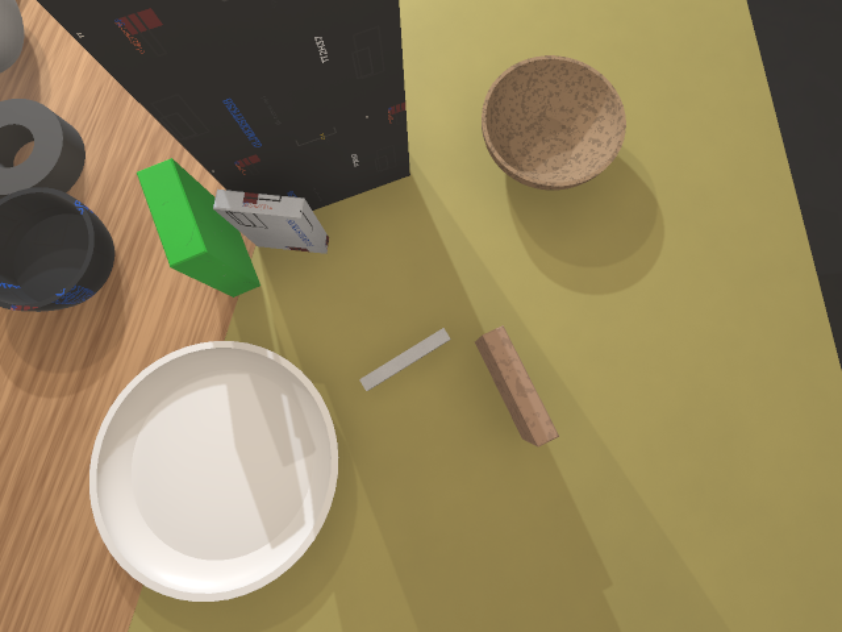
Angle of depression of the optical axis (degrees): 80°
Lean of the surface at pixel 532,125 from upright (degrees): 90°
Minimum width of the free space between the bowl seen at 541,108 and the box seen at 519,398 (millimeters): 93 mm
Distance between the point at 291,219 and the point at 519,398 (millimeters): 159 mm
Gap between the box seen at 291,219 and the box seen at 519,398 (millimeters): 116 mm
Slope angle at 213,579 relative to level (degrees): 36°
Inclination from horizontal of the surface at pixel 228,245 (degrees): 90°
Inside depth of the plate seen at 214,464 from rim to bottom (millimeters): 11 mm
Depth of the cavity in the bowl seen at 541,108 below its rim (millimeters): 28 mm
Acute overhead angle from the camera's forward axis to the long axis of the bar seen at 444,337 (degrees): 60°
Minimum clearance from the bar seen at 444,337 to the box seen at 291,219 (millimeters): 85 mm
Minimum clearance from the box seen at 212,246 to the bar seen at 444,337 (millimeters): 93 mm
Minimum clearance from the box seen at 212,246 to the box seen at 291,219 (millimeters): 7 mm
